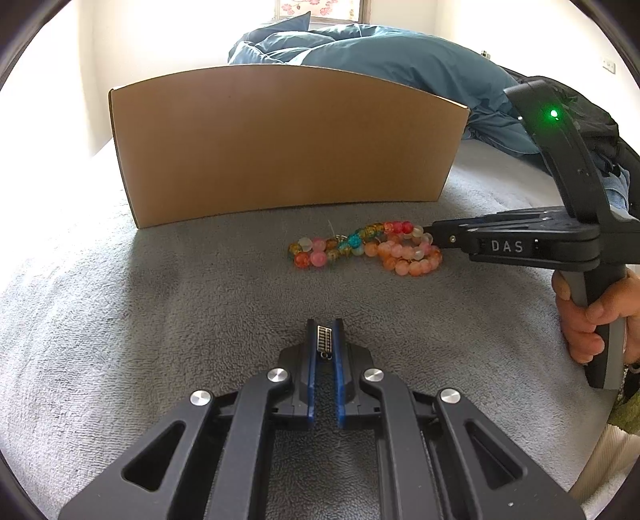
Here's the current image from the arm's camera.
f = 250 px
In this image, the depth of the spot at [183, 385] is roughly 8.6 centimetres.
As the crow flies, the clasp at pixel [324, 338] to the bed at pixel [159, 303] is 9.2 centimetres.
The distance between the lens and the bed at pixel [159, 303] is 11.4 centimetres.
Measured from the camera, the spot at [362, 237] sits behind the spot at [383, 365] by 6.0 centimetres.
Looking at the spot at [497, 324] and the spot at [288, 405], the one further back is the spot at [497, 324].
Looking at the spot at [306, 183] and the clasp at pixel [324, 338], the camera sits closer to the clasp at pixel [324, 338].
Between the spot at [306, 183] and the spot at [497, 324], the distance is 16.8 centimetres.
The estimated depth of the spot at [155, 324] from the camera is 10.5 centimetres.
